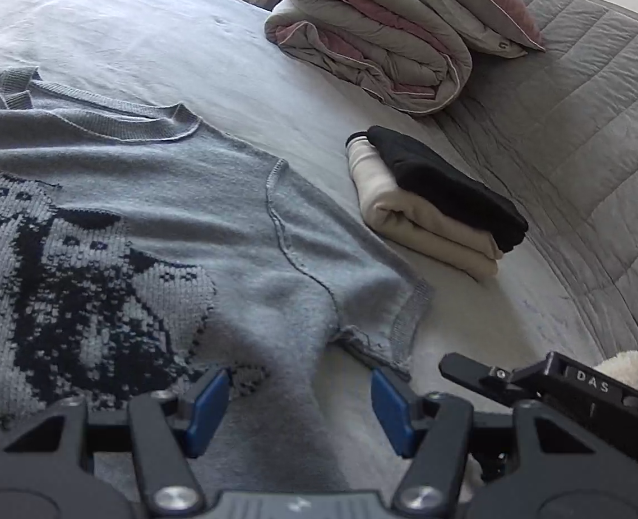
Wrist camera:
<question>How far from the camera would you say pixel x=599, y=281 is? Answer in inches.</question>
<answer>23.7 in</answer>
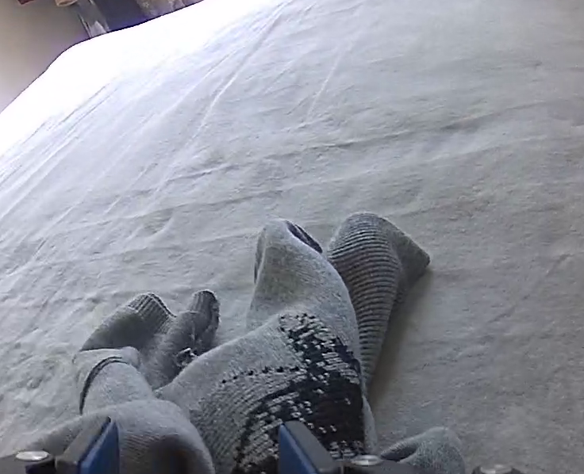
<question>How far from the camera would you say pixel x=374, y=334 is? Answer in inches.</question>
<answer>11.3 in</answer>
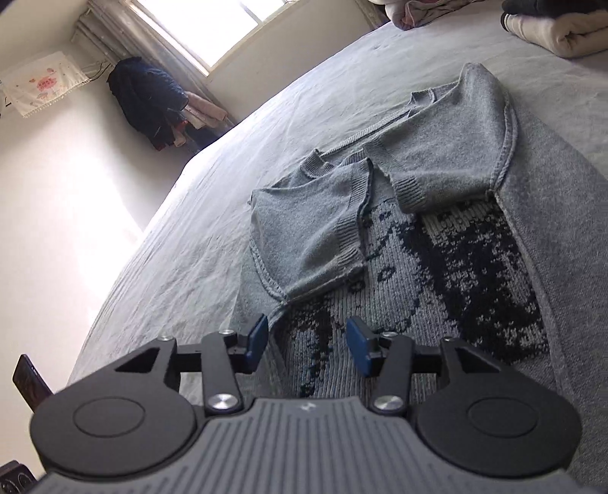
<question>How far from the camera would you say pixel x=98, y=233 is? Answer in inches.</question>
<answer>60.8 in</answer>
